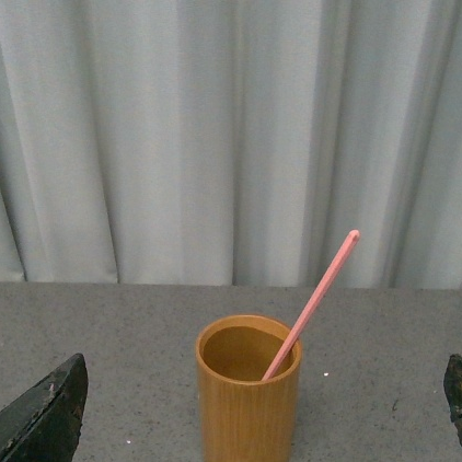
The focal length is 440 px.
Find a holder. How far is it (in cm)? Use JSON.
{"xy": [249, 402], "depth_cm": 31.5}
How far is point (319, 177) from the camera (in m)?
0.595
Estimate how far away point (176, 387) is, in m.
0.474
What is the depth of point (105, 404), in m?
0.453
